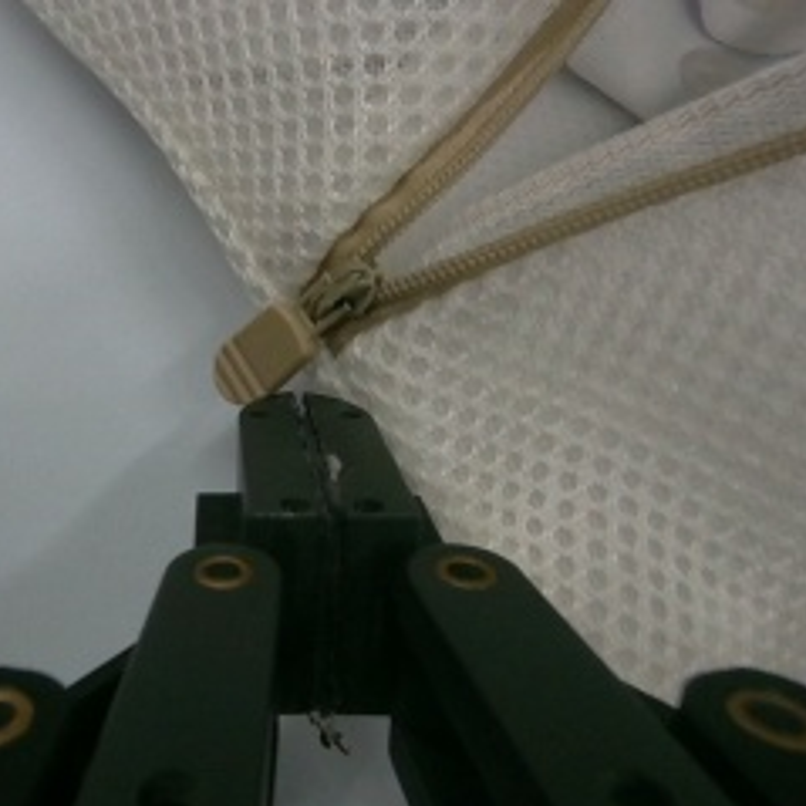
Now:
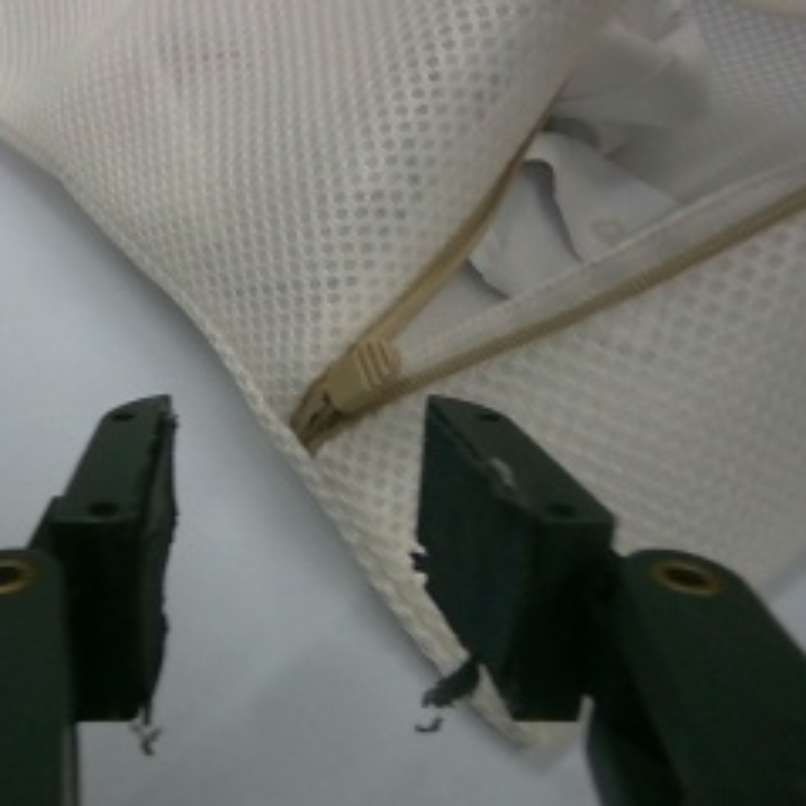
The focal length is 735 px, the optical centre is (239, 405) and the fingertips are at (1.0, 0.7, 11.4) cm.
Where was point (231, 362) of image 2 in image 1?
[203, 198]
